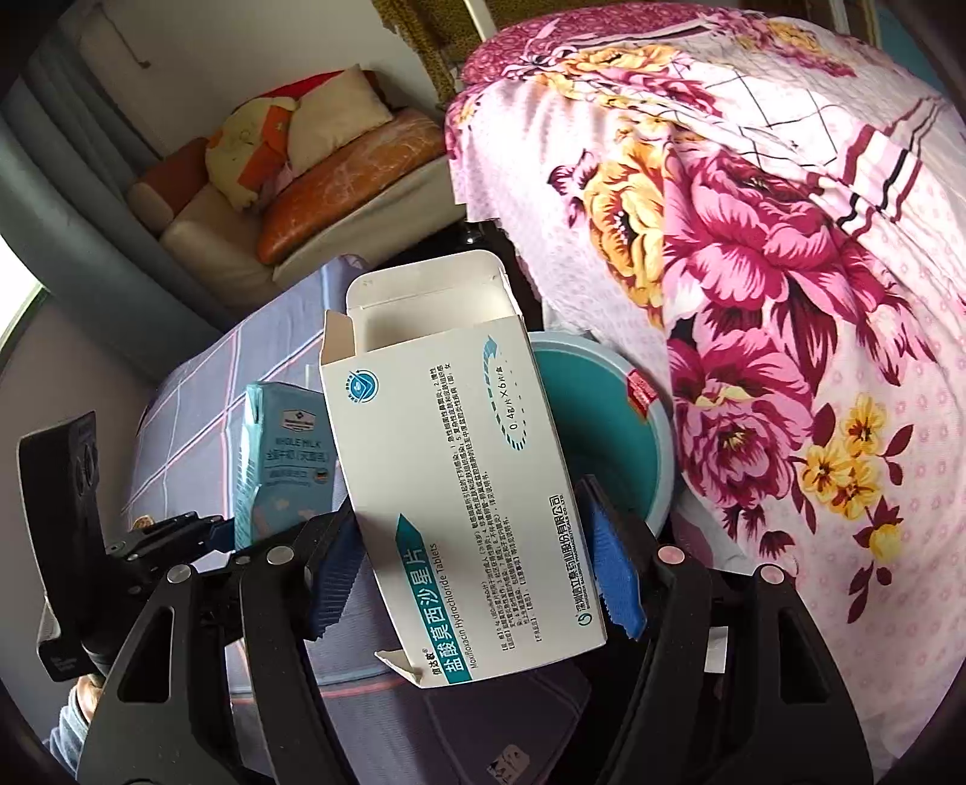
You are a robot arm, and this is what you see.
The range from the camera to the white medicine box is 9.7 centimetres.
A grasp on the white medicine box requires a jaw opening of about 6.1 centimetres.
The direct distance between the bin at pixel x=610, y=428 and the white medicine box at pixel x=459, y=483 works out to 30.2 centimetres.
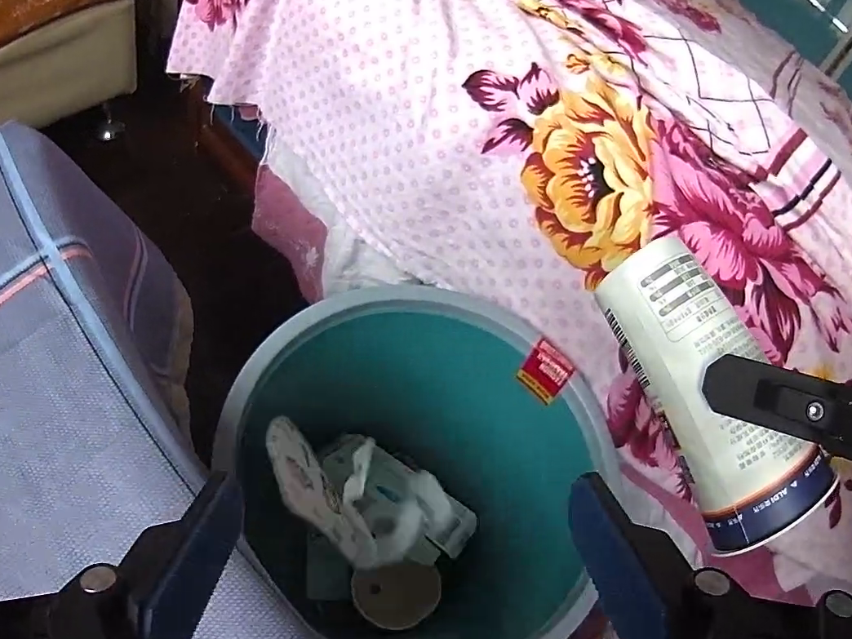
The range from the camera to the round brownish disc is 36.2 centimetres.
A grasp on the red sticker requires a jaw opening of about 3.4 centimetres.
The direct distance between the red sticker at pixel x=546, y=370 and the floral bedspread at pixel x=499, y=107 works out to 17.0 centimetres.
